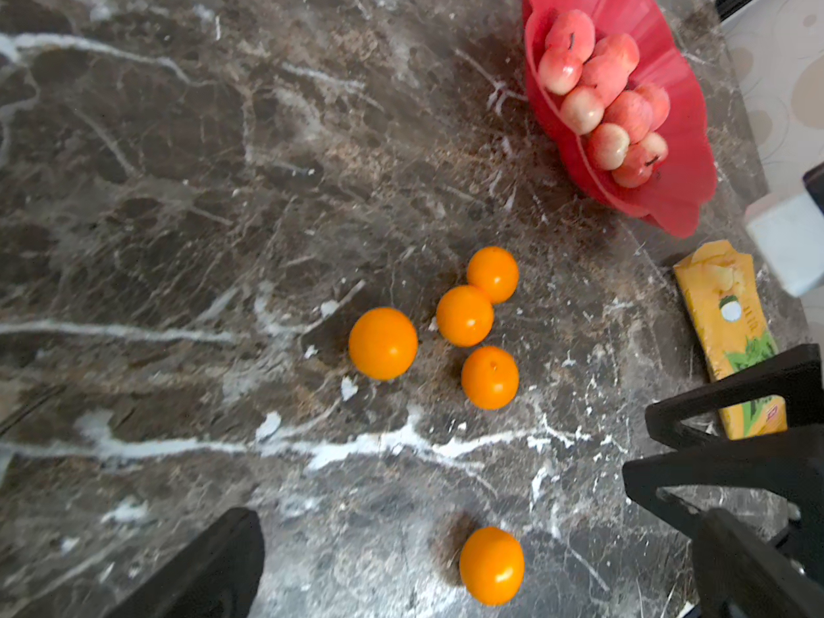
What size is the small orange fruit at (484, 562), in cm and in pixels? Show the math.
Physical span ≈ 3.2 cm
Edge pixels: (462, 551), (522, 581)
Apparent span = √((522 − 462)² + (581 − 551)²) = 67 px
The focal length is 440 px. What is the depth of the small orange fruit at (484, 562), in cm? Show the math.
Distance = focal length × physical span / apparent span = 440 × 3.2 / 67 = 21.0 cm
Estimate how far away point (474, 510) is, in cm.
24.9
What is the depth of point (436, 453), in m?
0.244
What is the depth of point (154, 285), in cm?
18.6
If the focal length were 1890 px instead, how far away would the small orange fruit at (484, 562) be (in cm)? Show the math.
Distance = focal length × physical span / apparent span = 1890 × 3.2 / 67 = 90.3 cm
